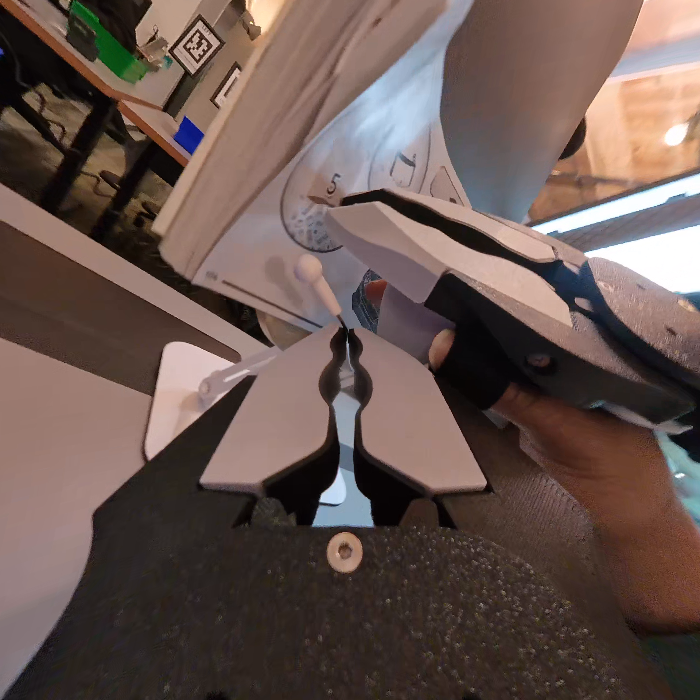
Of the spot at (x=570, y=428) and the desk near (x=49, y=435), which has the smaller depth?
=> The spot at (x=570, y=428)
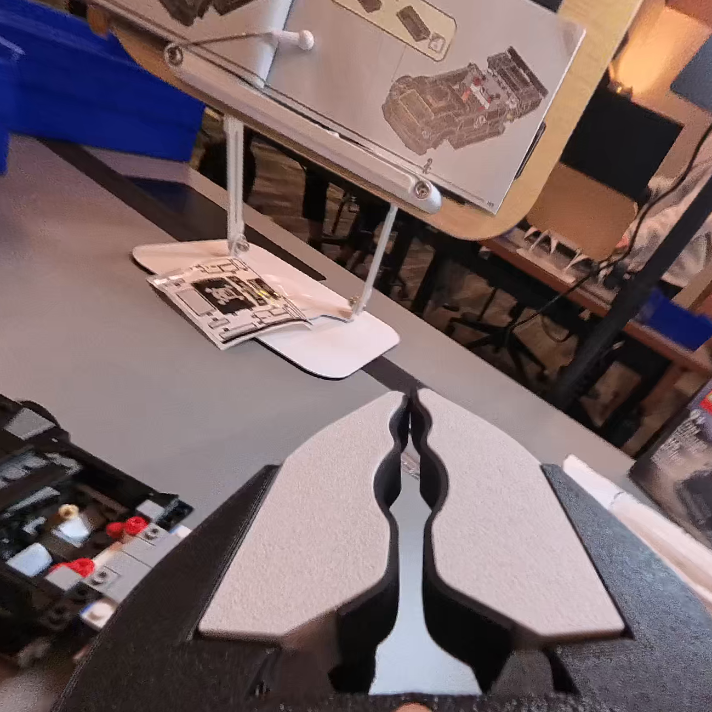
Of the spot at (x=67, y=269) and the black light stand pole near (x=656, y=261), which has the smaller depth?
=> The spot at (x=67, y=269)
